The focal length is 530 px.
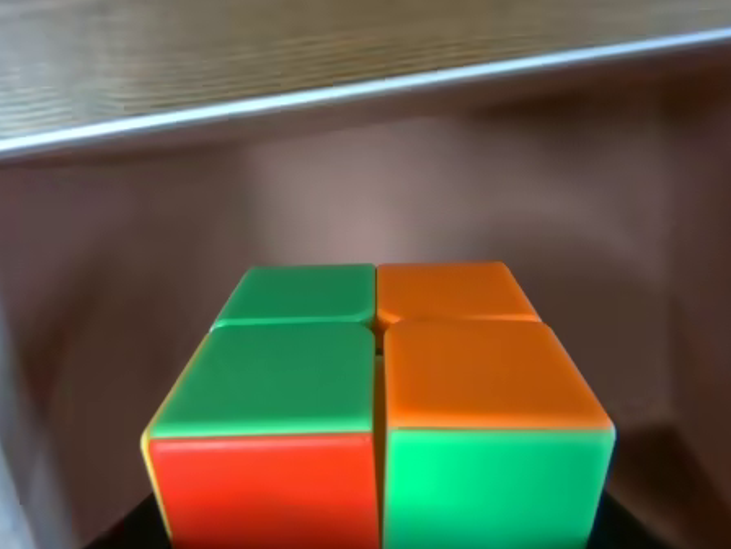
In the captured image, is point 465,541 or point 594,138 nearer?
point 465,541

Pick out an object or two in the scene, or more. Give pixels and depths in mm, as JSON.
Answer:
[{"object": "cube", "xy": [377, 415], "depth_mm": 62}]

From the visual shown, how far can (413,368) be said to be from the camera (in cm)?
6.6

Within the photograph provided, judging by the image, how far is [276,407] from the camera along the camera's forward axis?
2.40 inches

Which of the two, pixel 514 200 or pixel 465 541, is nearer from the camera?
pixel 465 541

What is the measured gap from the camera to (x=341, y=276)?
0.312 ft

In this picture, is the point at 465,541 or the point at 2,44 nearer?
the point at 465,541

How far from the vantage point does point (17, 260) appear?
0.590ft

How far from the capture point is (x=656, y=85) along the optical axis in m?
0.185

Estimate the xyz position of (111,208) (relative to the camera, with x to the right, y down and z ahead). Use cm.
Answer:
(-8.4, -2.2, 17.9)

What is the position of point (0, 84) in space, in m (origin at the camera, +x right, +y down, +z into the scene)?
(-0.114, -0.060, 0.169)

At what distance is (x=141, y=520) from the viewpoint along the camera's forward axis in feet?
0.213

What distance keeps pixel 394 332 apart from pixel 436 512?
2.5 centimetres

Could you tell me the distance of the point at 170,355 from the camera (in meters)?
0.190

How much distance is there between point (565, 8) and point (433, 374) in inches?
6.55

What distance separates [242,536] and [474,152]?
154 millimetres

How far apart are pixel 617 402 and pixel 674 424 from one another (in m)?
0.023

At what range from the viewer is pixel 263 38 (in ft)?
0.569
